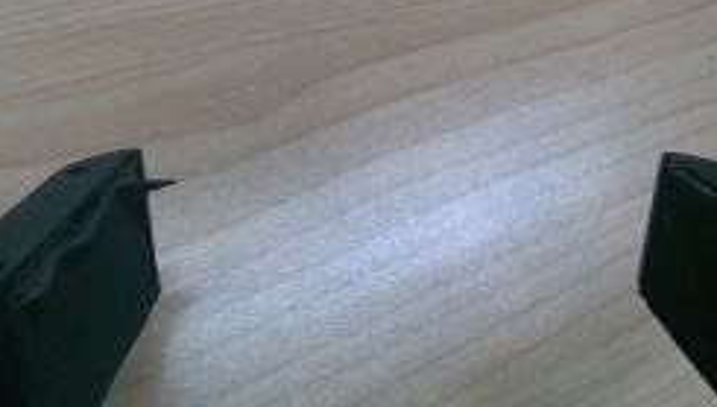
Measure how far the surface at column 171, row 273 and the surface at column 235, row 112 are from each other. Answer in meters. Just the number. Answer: 0.037
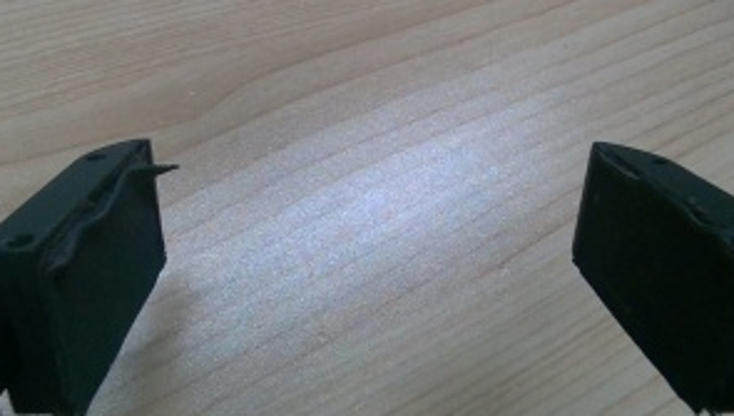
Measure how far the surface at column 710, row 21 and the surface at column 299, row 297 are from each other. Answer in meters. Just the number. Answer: 0.185
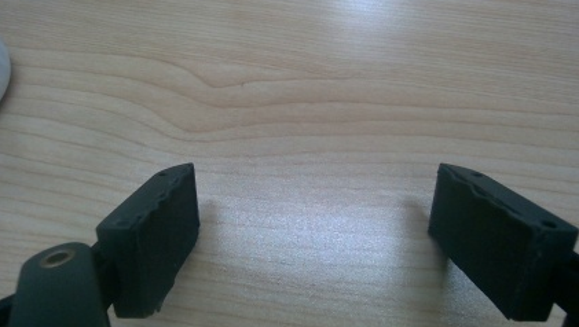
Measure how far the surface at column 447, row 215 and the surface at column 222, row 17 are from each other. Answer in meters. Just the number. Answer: 0.143
